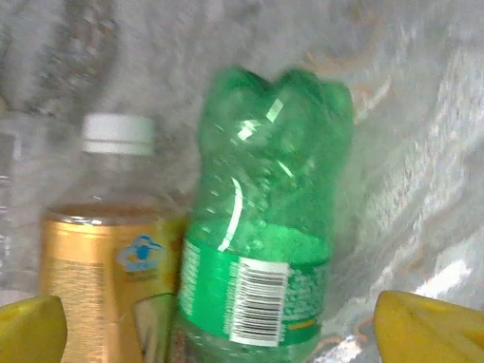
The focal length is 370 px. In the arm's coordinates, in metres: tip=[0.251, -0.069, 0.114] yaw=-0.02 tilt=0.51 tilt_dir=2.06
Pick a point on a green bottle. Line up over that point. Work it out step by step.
Green bottle: pixel (267, 228)
Going straight down, the gripper lands at: (248, 271)
Error right in the image ≈ 0.007 m
Error up in the image ≈ 0.015 m
Image right, in the arm's axes = (cos(yaw), sin(yaw)) = (cos(-0.02), sin(-0.02)) = (1.000, -0.020)
Image up, in the arm's axes = (-sin(yaw), cos(yaw)) = (0.020, 1.000)
Move = error right × image right + error up × image up = 0.007 × (1.000, -0.020) + 0.015 × (0.020, 1.000) = (0.007, 0.015) m
Target = tip + move = (0.251, -0.069) + (0.007, 0.015) = (0.258, -0.054) m
Distance to move = √(0.007² + 0.015²) = 0.017 m
Lined up before moving (within 0.02 m)? 0.017 < 0.02, so yes
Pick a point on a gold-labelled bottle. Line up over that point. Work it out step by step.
Gold-labelled bottle: pixel (101, 266)
Going straight down, the gripper lands at: (248, 271)
Error right in the image ≈ -0.056 m
Error up in the image ≈ 0.000 m
Image right, in the arm's axes = (cos(yaw), sin(yaw)) = (cos(-0.02), sin(-0.02)) = (1.000, -0.020)
Image up, in the arm's axes = (-sin(yaw), cos(yaw)) = (0.020, 1.000)
Move = error right × image right + error up × image up = -0.056 × (1.000, -0.020) + 0.000 × (0.020, 1.000) = (-0.056, 0.001) m
Target = tip + move = (0.251, -0.069) + (-0.056, 0.001) = (0.195, -0.068) m
Distance to move = √((-0.056)² + 0.001²) = 0.056 m
Lined up before moving (within 0.02 m)? 0.056 ≥ 0.02, so no
